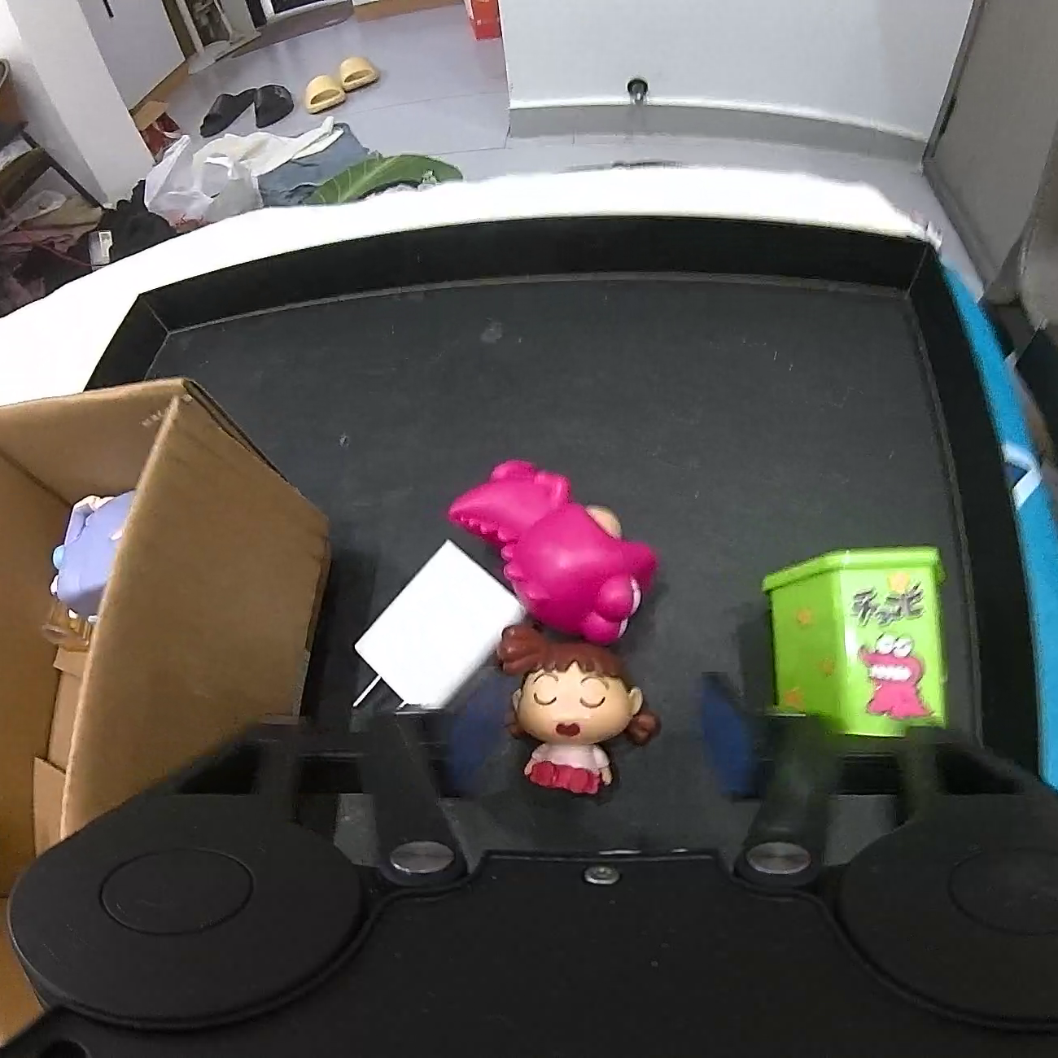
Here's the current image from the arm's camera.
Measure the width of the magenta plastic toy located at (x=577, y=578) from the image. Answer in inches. Around 1.4 in across.
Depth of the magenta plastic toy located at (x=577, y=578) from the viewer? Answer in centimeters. Its depth is about 17.0 cm.
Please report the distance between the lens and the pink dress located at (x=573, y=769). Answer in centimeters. Its depth is about 16.1 cm.
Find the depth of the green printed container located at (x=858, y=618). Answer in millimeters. The camera is 144 mm from the green printed container located at (x=858, y=618).
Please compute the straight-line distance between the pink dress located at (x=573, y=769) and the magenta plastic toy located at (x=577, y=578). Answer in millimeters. I get 54 mm.
